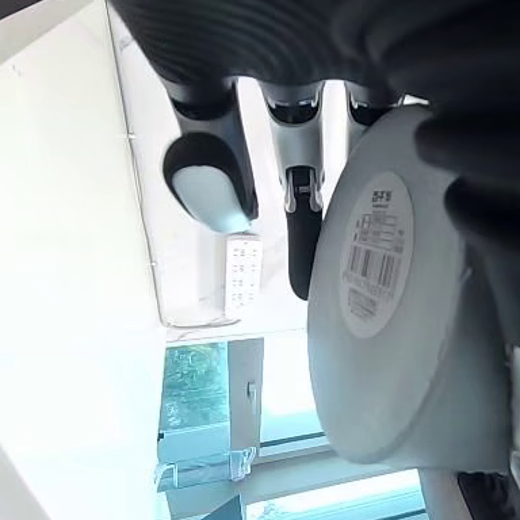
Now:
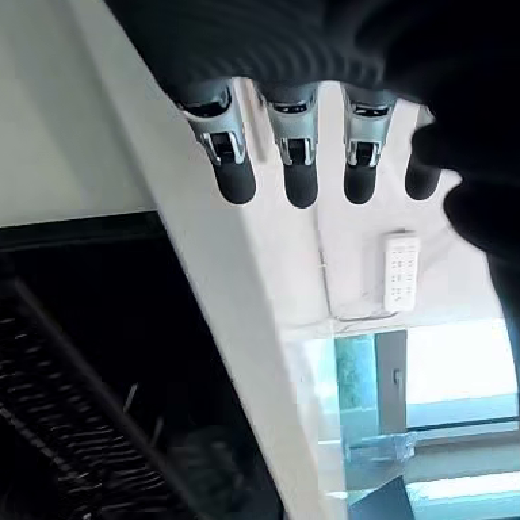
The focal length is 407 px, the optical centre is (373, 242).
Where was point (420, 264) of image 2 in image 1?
[264, 270]
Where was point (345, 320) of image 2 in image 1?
[181, 327]
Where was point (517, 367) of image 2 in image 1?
on the gripper
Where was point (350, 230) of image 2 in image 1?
[183, 227]
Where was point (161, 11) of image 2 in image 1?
on the gripper
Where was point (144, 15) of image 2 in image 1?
on the gripper
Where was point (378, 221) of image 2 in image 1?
hidden
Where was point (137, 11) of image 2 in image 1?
on the gripper
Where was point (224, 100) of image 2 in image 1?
on the gripper
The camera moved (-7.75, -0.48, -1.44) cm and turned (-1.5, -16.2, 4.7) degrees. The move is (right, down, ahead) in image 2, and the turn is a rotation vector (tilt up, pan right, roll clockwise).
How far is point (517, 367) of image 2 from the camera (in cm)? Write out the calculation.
Match in image 1: it moves with the camera, so can't triangulate
Depth by eye ≈ 7.2 cm
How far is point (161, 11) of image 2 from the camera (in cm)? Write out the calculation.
Match in image 1: it moves with the camera, so can't triangulate
Depth by eye ≈ 7.1 cm
